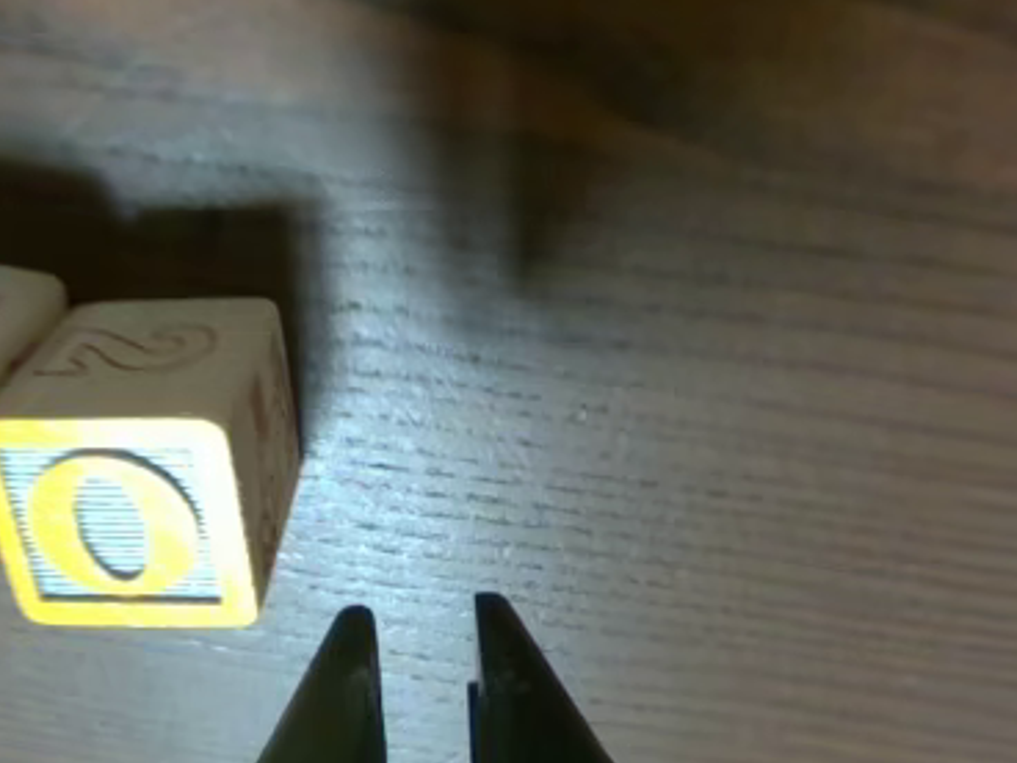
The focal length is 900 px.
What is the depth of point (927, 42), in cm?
10.0
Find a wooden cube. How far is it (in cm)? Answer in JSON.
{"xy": [136, 435], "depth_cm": 9.5}
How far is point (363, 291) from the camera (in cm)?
11.8
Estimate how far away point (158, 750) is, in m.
0.164
